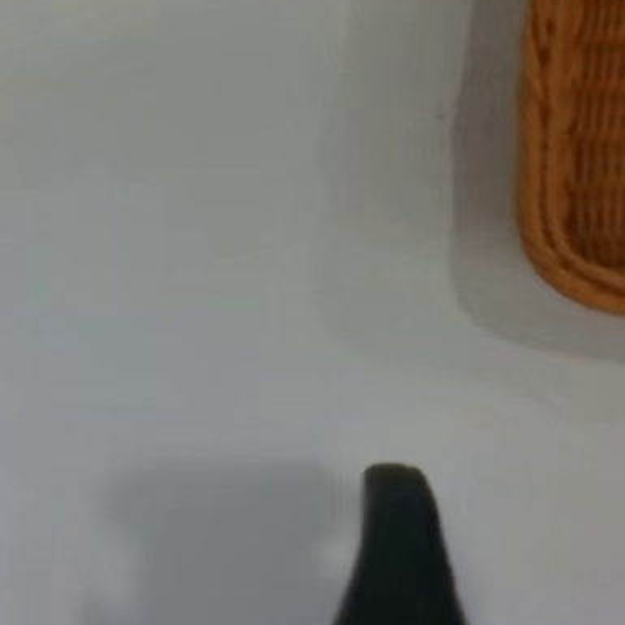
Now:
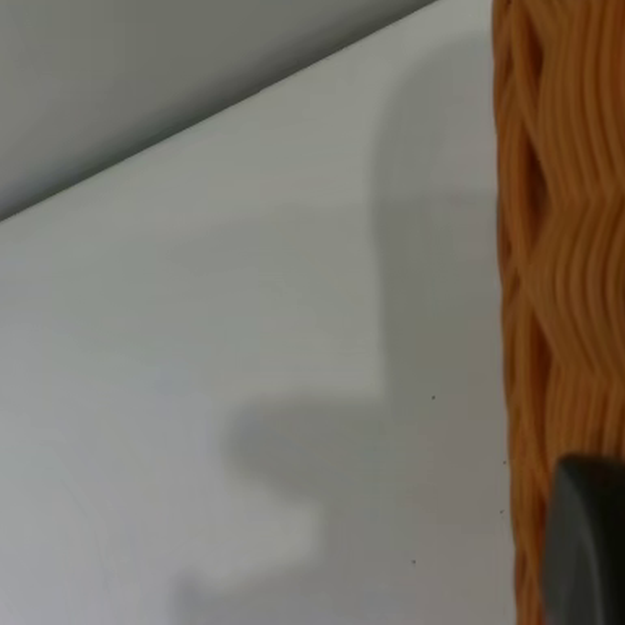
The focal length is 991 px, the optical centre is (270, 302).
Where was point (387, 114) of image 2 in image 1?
out of view
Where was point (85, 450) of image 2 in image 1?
out of view
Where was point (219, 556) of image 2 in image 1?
out of view
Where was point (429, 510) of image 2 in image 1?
out of view
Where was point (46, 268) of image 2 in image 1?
out of view
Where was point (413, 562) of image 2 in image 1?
out of view
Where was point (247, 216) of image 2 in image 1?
out of view
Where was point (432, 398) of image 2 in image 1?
out of view
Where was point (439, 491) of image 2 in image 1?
out of view
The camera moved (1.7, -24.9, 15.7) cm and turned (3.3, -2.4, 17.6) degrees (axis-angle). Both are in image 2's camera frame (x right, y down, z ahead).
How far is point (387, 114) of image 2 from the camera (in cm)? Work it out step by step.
In image 1: out of view, so can't triangulate
Depth by eye ≈ 38.1 cm
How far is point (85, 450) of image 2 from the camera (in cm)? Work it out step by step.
In image 1: out of view, so can't triangulate
Depth by eye ≈ 36.4 cm
